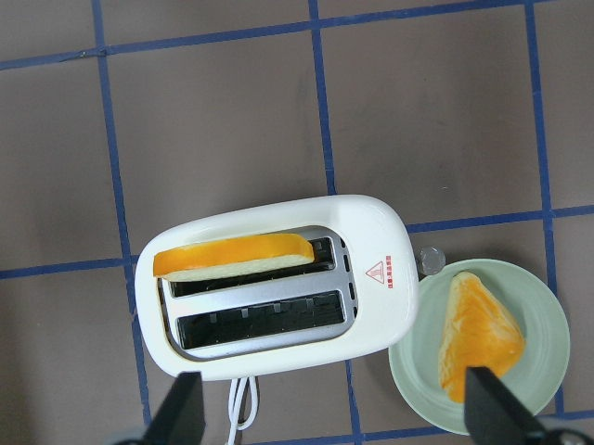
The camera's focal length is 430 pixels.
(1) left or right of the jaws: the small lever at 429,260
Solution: Right.
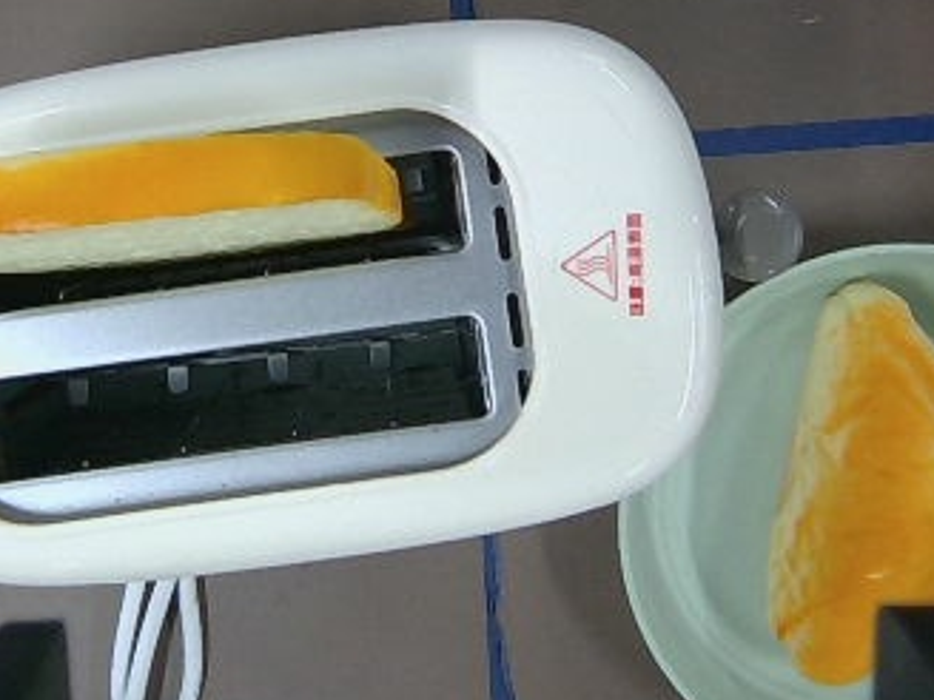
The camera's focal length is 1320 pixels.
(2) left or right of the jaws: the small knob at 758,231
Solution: Right.
